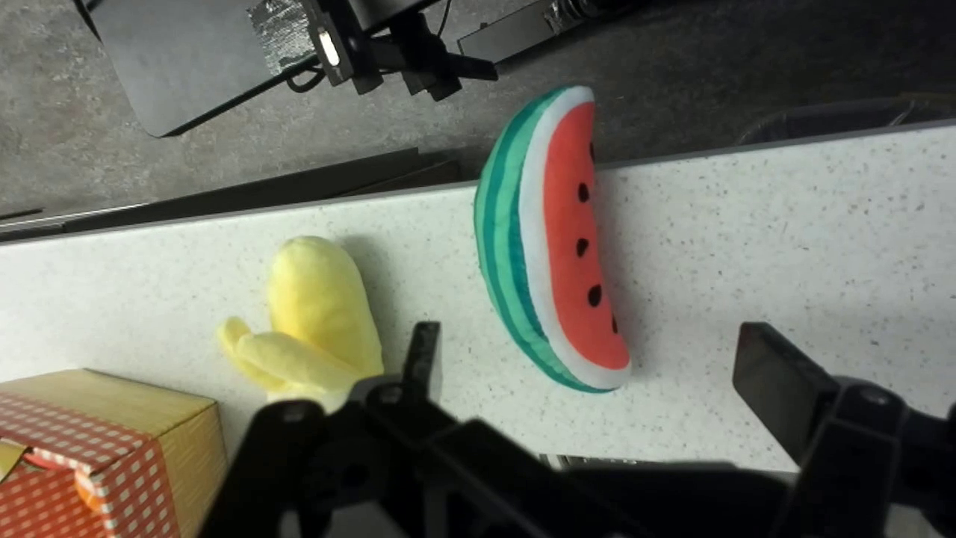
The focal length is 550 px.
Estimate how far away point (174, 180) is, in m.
1.550
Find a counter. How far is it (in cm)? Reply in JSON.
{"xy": [747, 240], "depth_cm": 23.1}
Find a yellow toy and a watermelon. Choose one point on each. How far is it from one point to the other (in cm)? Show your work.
Yellow toy: at (322, 300), depth ≈ 26.8 cm
Watermelon: at (556, 240), depth ≈ 21.3 cm
Difference across the image ≈ 11.0 cm
Depth difference = 26.8 − 21.3 = 5.5 cm
Straight-line distance = √(difference across the image² + depth difference²) = √(11.0² + 5.5²) = 12.3 cm
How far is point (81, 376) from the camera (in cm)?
41.2
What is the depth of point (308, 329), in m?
0.267
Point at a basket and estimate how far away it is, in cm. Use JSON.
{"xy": [146, 486], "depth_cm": 32.0}
